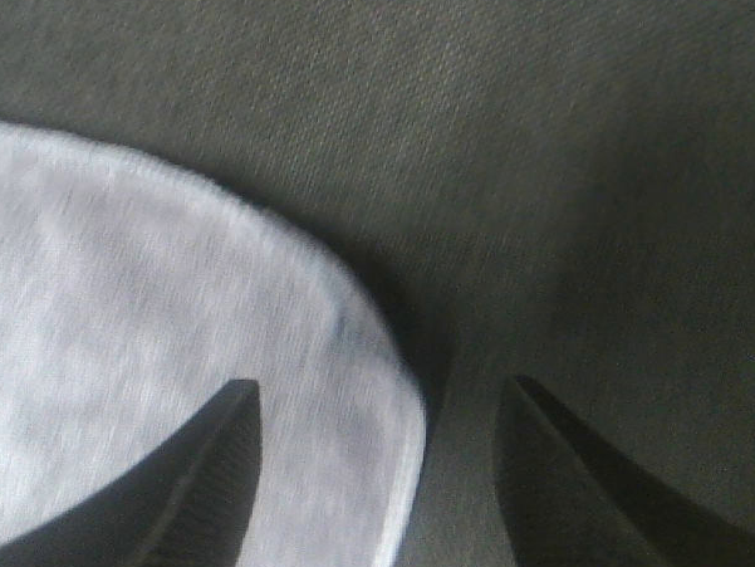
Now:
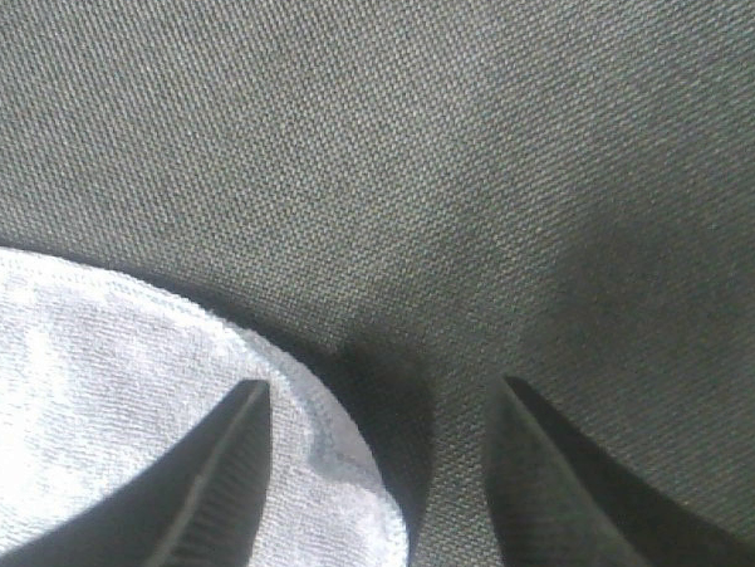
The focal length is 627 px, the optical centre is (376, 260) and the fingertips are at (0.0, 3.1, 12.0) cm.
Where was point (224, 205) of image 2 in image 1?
[236, 80]
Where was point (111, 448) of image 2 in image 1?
[126, 335]
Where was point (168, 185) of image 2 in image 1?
[179, 56]
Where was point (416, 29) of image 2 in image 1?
out of view
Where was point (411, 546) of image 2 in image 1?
[429, 426]
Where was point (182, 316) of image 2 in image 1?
[196, 198]
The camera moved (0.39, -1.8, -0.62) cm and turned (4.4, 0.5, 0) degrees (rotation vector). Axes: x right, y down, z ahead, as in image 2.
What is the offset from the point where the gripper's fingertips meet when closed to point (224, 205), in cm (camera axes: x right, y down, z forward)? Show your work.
Same point in image 1: (236, 80)
Lens distortion: small
Without the rotation = (236, 80) rotated by (-4.4, -0.5, 0) degrees = (233, 131)
Parallax in y = 131 - 205 = -74 px
Pixels from centre = 131 - 260 = -129 px
Depth = (focal length * move down - pixels from centre * move ahead) / parallax = (627 * (-1.8) - (-129) * (-0.62)) / (-74) = (-1128.6 - 79.98) / (-74) = -1208.58 / (-74) = 16.3 cm
Right of the camera = (x - centre x) * depth / focal length = (224 - 376) * 16.3 / 627 = -4.0 cm
Down from the camera = (y - centre y) * depth / focal length = (205 - 260) * 16.3 / 627 = -1.4 cm
From the fingertips = (right, down, depth) - fingertips = (-4.0, -1.4, 16.3) - (0.0, 3.1, 12.0) = (-4.0, -4.5, 4.3) cm
Would closing now pinch that exact spot? no
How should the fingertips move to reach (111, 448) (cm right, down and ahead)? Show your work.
Same point in image 1: (126, 335)
Lens distortion: small
Without the rotation = (126, 335) rotated by (-4.4, -0.5, 0) degrees = (117, 385)
Parallax in y = 385 - 448 = -63 px
Pixels from centre = 385 - 260 = 125 px
Depth = (focal length * move down - pixels from centre * move ahead) / parallax = (627 * (-1.8) - 125 * (-0.62)) / (-63) = (-1128.6 - (-77.5)) / (-63) = -1051.1 / (-63) = 16.7 cm
Right of the camera = (x - centre x) * depth / focal length = (111 - 376) * 16.7 / 627 = -7.1 cm
Down from the camera = (y - centre y) * depth / focal length = (448 - 260) * 16.7 / 627 = 5.0 cm
From the fingertips = (right, down, depth) - fingertips = (-7.1, 5.0, 16.7) - (0.0, 3.1, 12.0) = (-7.1, 1.9, 4.7) cm
Would closing now pinch that exact spot? no
